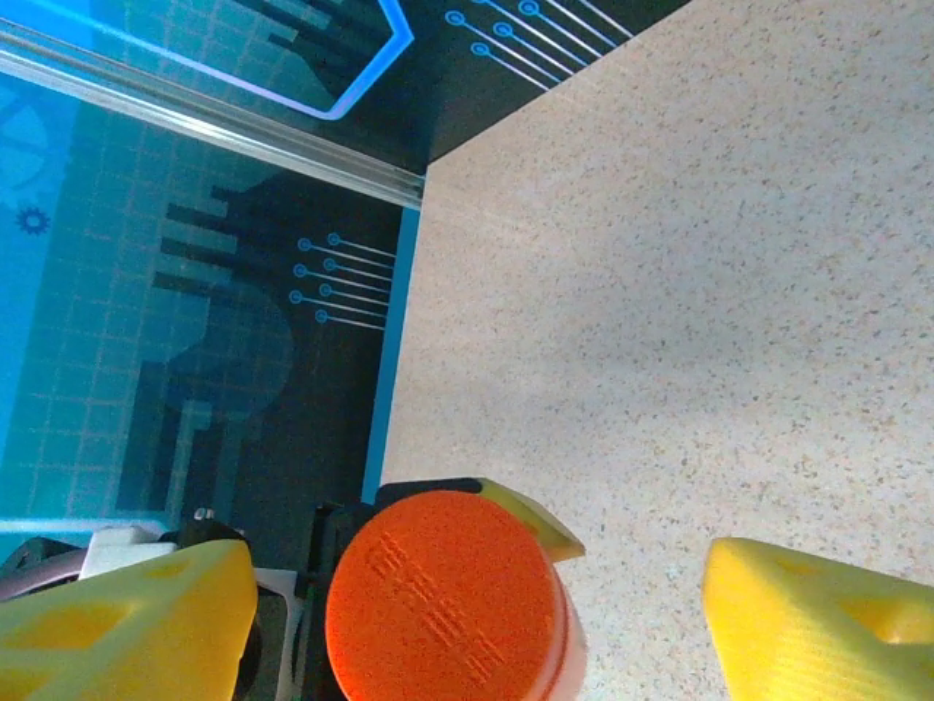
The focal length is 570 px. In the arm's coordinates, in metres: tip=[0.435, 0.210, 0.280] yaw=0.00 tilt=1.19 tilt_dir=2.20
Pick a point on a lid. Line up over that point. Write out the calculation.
Lid: pixel (423, 587)
Where the gripper would land: (531, 569)
Gap right in the image ≈ -0.012 m
Gap up in the image ≈ -0.003 m
Image right, in the arm's axes = (cos(yaw), sin(yaw)) = (cos(0.00), sin(0.00)) = (1.000, 0.000)
Image up, in the arm's axes = (-sin(yaw), cos(yaw)) = (0.000, 1.000)
Move = gap right × image right + gap up × image up = -0.012 × (1.000, 0.000) + (-0.003) × (0.000, 1.000) = (-0.012, -0.003) m
Target = tip + move = (0.435, 0.210) + (-0.012, -0.003) = (0.423, 0.207) m
Length of the move = √((-0.012)² + (-0.003)²) = 0.012 m
Lined up already (within 0.02 m)? 0.012 < 0.02, so yes
